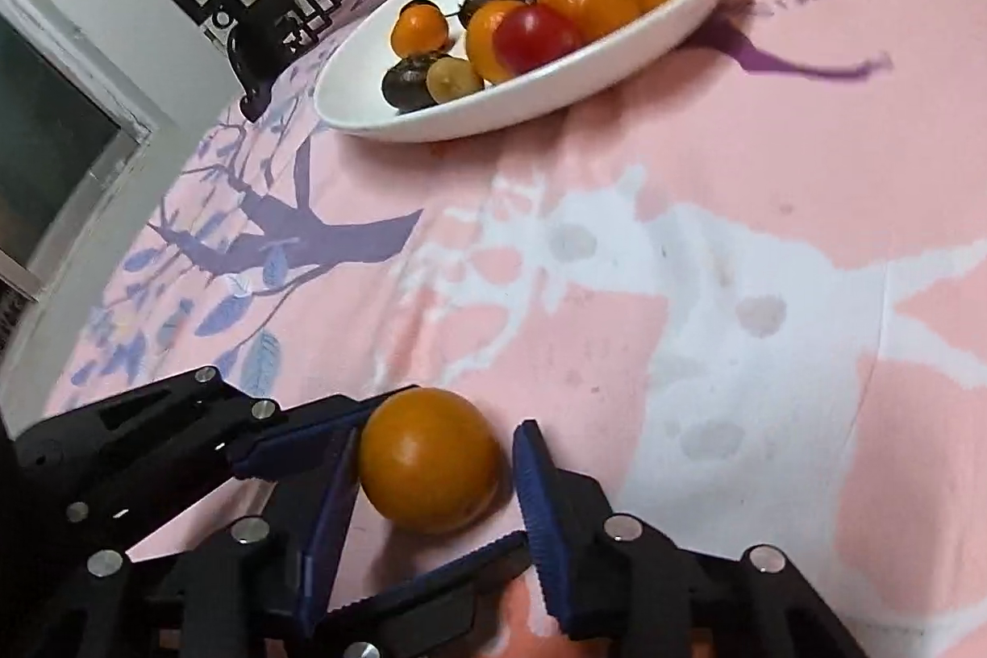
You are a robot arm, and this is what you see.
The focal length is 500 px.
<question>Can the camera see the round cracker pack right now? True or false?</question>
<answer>False.</answer>
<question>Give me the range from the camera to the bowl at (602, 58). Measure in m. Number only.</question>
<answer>0.145</answer>
